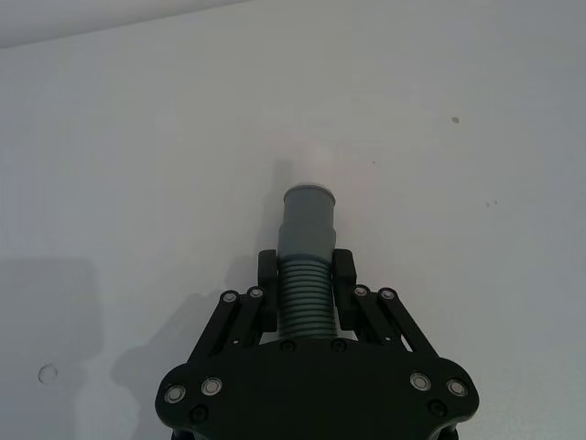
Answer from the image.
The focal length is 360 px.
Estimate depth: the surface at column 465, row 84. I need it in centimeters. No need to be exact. The camera sees the surface at column 465, row 84 at a depth of 27 centimeters.
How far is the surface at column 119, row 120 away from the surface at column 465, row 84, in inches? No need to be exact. The Euclidean distance from the surface at column 119, row 120 to the surface at column 465, row 84 measures 10 inches.
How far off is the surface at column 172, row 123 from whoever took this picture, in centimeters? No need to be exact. The distance between the lens and the surface at column 172, row 123 is 22 centimeters.
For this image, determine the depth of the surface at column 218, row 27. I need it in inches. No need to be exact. From the lens, the surface at column 218, row 27 is about 11 inches away.
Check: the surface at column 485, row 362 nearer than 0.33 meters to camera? yep
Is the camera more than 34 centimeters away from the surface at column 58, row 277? nope
